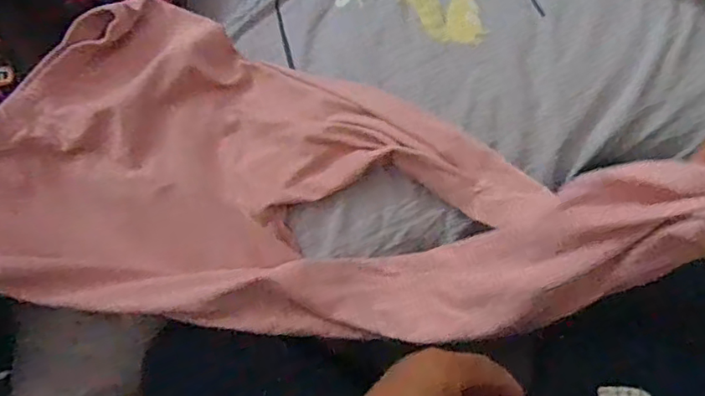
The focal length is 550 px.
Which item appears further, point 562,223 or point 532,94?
point 532,94

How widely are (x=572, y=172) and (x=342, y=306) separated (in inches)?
10.66

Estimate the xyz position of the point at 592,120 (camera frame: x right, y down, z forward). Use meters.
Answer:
(0.256, -0.082, 0.558)

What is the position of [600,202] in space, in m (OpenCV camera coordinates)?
(0.170, 0.003, 0.361)

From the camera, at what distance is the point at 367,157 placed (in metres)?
0.558

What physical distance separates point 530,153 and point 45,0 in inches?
20.26

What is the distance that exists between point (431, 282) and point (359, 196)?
0.371ft

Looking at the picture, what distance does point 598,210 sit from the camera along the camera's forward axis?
14.26 inches

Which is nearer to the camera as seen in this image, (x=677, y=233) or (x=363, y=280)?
(x=677, y=233)

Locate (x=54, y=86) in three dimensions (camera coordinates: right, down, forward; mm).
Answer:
(-282, -109, 563)

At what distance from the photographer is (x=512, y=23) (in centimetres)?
59.8

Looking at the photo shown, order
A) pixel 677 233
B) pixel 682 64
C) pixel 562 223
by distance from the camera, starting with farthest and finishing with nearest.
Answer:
pixel 682 64
pixel 562 223
pixel 677 233

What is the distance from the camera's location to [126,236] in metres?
0.568

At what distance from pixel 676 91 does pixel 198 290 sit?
52.9cm

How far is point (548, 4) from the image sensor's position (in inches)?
23.77

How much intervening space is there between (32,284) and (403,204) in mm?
326

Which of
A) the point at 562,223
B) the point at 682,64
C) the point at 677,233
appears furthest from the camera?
the point at 682,64

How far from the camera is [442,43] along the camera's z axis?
604 mm

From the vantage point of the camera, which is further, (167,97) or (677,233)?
(167,97)

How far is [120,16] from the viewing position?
57.0cm

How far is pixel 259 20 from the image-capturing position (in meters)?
0.652

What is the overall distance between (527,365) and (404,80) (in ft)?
1.017

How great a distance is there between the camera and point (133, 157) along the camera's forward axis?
1.865 feet
